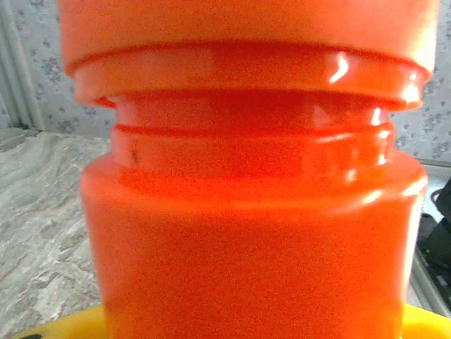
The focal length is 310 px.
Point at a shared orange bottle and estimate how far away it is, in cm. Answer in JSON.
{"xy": [252, 203], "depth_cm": 4.5}
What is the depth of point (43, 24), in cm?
54.4
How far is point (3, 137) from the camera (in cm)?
55.8
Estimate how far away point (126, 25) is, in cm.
4.2
